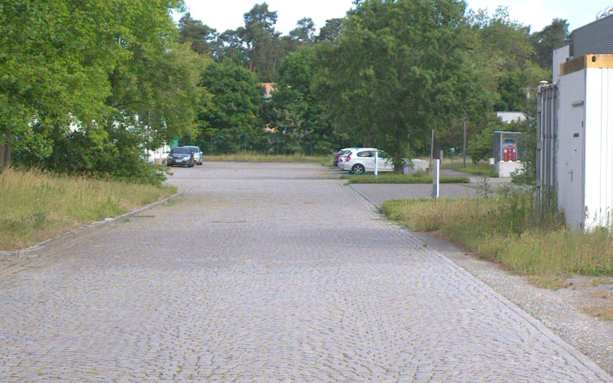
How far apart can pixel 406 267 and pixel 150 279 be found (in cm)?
351

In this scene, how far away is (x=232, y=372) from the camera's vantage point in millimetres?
10738

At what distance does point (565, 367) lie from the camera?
36.2 feet

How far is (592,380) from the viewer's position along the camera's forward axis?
409 inches

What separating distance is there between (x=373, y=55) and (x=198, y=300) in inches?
2340

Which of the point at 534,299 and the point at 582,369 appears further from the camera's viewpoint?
the point at 534,299

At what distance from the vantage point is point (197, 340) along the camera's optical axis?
12402mm

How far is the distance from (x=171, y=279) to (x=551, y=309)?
5.36m

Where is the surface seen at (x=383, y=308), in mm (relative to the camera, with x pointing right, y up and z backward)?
(737, -1110, -14933)

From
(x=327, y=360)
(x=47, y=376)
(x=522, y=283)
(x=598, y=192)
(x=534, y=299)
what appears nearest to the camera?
(x=47, y=376)

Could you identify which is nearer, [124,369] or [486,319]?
[124,369]

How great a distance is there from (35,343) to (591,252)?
9165 millimetres

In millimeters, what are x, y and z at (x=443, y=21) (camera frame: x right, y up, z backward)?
(6673, 8254, -75912)

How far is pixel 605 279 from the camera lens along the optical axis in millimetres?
18254

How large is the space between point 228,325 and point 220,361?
224cm

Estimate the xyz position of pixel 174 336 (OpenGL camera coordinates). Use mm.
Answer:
(-1080, -1182, -12842)

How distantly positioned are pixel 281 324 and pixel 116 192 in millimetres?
26163

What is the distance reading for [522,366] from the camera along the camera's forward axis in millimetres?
11005

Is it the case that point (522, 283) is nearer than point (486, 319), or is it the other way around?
point (486, 319)

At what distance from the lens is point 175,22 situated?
41.4 meters

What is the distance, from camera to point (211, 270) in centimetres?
2001

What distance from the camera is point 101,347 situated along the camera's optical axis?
12.0 meters

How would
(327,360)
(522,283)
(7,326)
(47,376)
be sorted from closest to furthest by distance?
1. (47,376)
2. (327,360)
3. (7,326)
4. (522,283)
